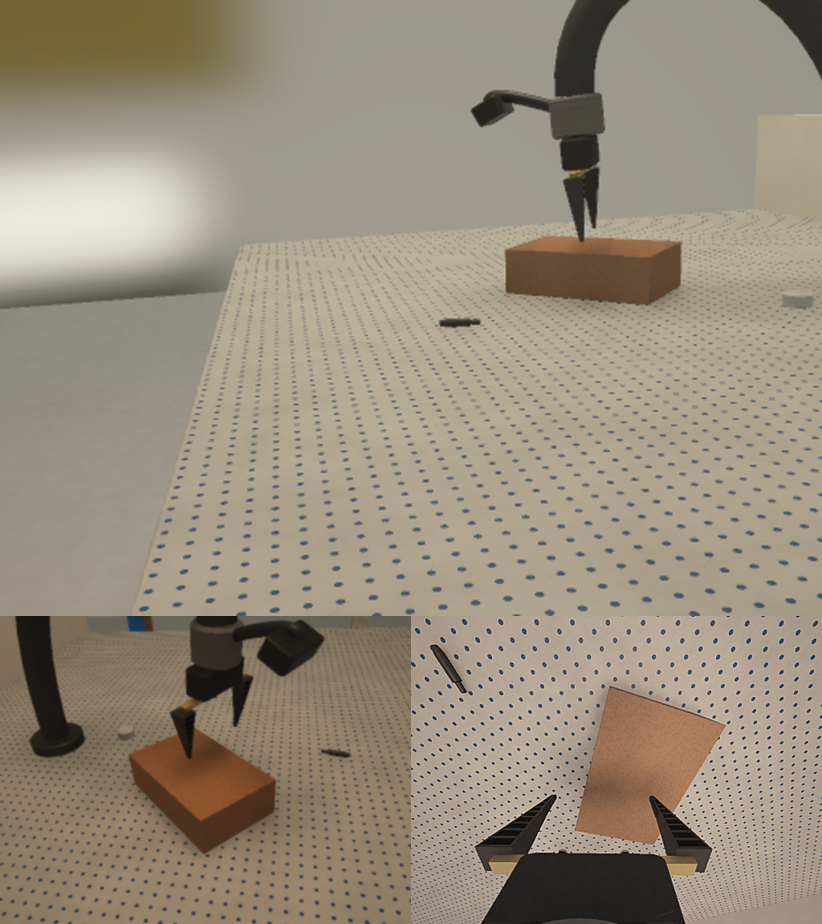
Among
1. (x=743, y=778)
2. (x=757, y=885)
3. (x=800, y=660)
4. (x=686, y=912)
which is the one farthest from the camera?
(x=686, y=912)

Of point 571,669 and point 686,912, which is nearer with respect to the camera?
point 571,669

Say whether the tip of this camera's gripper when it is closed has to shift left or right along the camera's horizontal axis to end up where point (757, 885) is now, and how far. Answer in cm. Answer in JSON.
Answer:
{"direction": "right", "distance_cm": 35.5}

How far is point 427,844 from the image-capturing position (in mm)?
299

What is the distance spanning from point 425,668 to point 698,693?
0.961ft

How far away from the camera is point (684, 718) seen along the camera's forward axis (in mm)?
145

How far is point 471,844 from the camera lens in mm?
300

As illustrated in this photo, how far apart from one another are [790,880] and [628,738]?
1.786 ft

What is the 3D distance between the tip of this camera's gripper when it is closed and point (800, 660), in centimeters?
25.3

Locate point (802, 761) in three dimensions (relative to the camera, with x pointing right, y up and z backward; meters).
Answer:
(0.264, 0.012, -0.230)

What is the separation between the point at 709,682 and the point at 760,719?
86 millimetres

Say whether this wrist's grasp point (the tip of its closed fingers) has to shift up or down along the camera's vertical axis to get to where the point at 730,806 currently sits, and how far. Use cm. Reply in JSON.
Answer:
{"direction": "down", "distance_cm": 3.3}

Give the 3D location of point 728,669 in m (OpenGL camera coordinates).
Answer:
(0.121, 0.108, -0.174)

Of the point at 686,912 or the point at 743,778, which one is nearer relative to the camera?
the point at 743,778

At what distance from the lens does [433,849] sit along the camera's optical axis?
30.5cm

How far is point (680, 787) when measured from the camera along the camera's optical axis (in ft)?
0.59

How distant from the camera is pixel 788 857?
339mm

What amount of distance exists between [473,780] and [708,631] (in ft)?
1.12

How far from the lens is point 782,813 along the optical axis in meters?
0.28

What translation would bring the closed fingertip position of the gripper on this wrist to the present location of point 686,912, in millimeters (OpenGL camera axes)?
(210, -372, -289)

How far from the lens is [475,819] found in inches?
10.65

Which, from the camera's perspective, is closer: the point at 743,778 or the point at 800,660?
the point at 800,660

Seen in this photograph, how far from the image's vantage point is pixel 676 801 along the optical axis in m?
0.19

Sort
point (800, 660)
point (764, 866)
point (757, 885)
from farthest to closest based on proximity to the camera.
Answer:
point (757, 885)
point (764, 866)
point (800, 660)

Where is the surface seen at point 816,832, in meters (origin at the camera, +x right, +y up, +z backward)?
(0.374, -0.116, -0.302)

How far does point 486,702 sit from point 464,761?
0.09 m

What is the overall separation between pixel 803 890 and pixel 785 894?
4.0 cm
